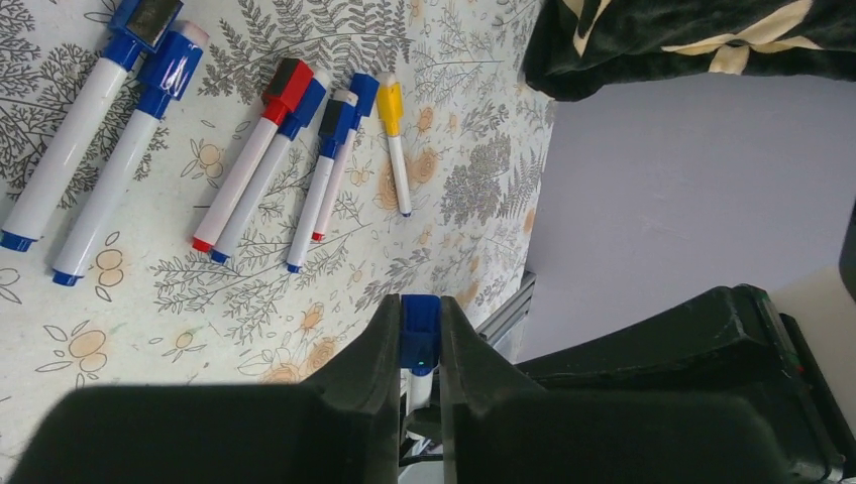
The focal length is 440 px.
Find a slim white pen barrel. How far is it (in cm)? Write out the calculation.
Location: (27, 219)
Edge pixels: (19, 235), (116, 63)
Apparent span = √((116 - 19)² + (235 - 63)²) = 197 px
True span ≈ 6.7 cm
Distance from the camera = focal length · true span / apparent span = 440 · 6.7 / 197 = 15.0 cm
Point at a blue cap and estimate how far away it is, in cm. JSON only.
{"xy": [420, 307], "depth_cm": 12.7}
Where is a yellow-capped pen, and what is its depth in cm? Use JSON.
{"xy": [391, 110], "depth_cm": 28.5}
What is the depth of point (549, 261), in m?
0.759
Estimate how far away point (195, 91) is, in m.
0.187
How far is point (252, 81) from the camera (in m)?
0.208
